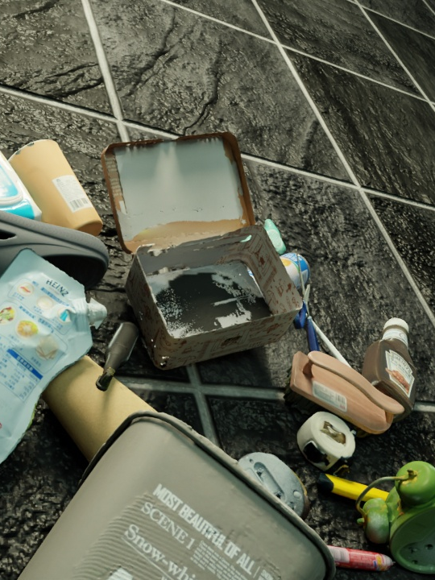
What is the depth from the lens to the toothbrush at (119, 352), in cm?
72.9
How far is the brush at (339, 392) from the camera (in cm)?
90.2
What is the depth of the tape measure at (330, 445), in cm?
86.4
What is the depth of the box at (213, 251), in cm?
87.8
